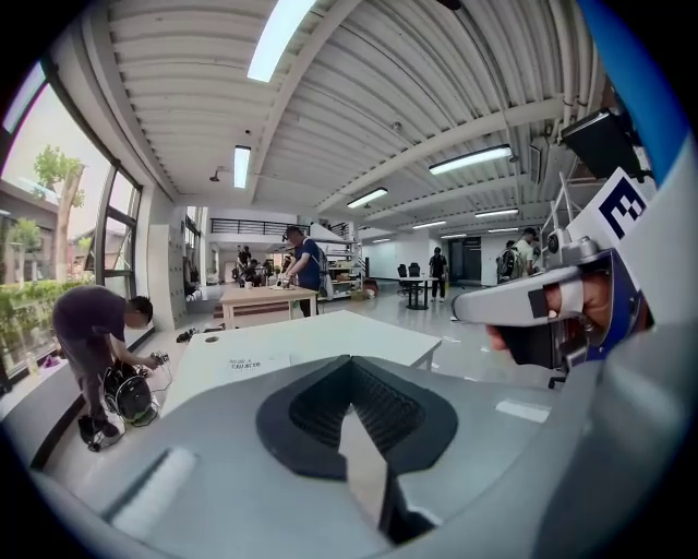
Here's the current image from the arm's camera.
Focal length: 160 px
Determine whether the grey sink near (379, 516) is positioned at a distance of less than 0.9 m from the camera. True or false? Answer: no grey sink visible
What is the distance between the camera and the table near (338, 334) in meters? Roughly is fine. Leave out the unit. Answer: 0.6
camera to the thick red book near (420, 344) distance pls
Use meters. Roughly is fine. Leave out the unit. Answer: not found
